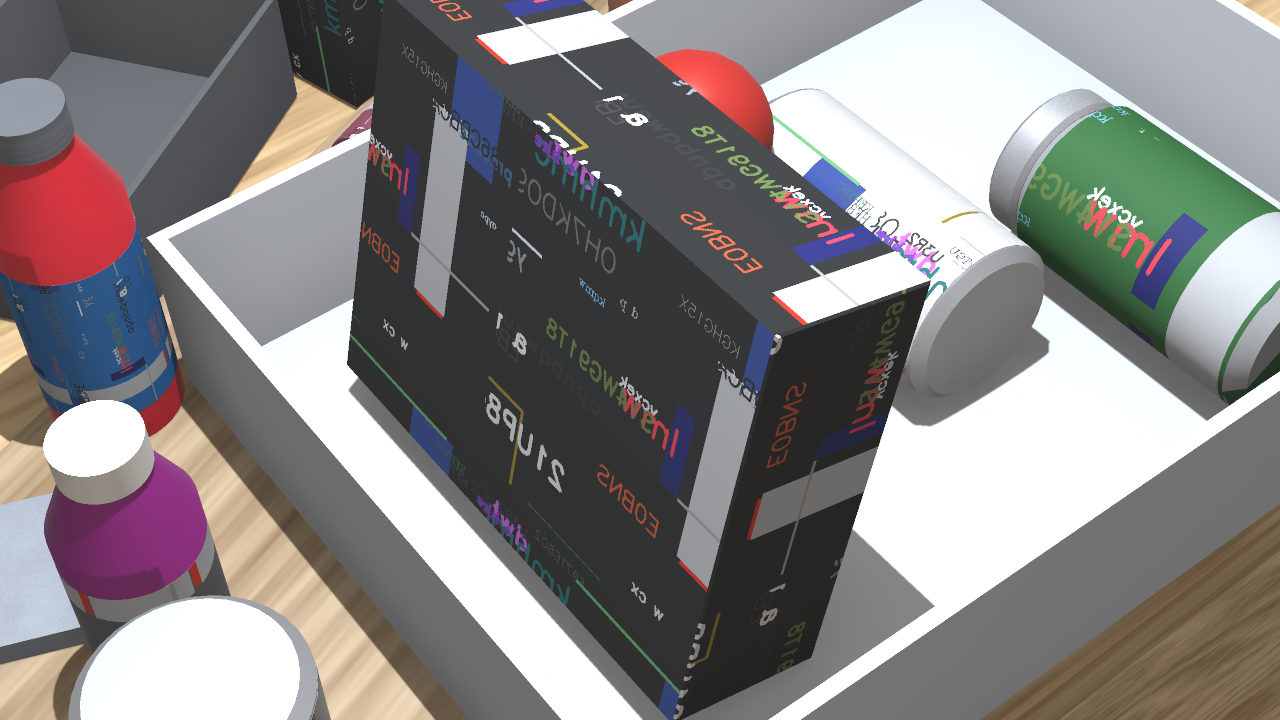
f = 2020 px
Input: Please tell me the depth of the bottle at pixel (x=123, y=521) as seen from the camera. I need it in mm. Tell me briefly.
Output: It's roughly 604mm from the lens.
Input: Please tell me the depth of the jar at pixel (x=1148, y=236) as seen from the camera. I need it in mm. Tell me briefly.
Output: It's roughly 725mm from the lens.
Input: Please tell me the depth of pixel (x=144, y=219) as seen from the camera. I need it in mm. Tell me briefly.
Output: It's roughly 784mm from the lens.
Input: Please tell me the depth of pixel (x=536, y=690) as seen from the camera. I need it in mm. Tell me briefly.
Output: It's roughly 585mm from the lens.
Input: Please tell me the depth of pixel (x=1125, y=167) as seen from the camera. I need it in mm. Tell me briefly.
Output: It's roughly 739mm from the lens.
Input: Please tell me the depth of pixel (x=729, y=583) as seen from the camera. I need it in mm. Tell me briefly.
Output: It's roughly 610mm from the lens.
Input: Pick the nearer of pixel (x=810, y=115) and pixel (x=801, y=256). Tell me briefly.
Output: Pixel (x=801, y=256), it seems.
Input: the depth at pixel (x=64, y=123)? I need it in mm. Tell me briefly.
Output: Somewhere near 668mm.
